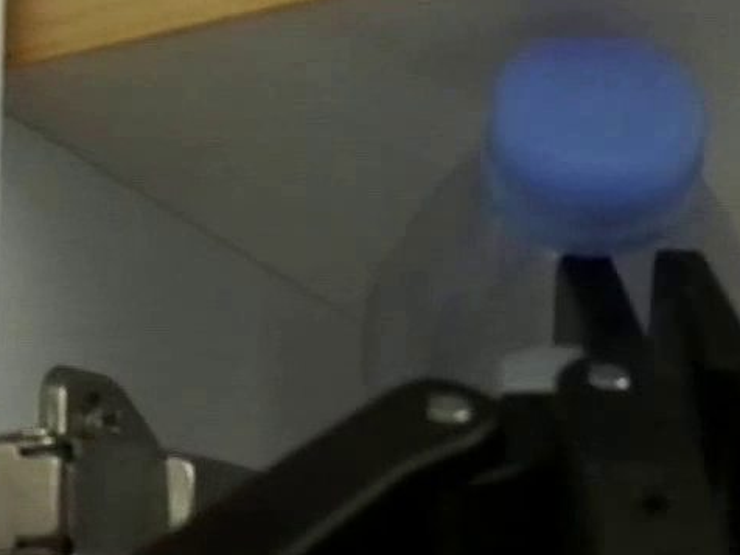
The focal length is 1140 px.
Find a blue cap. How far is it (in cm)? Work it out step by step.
Location: (599, 109)
Edges: (489, 133), (704, 157)
Apparent size = √((704 - 489)² + (157 - 133)²) = 216 px
Real size ≈ 3.4 cm
Depth = focal length × real size / apparent size = 1140 × 3.4 / 216 = 17.9 cm
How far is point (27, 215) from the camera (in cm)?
18.7
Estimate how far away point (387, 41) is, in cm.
17.7
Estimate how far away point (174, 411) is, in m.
0.228
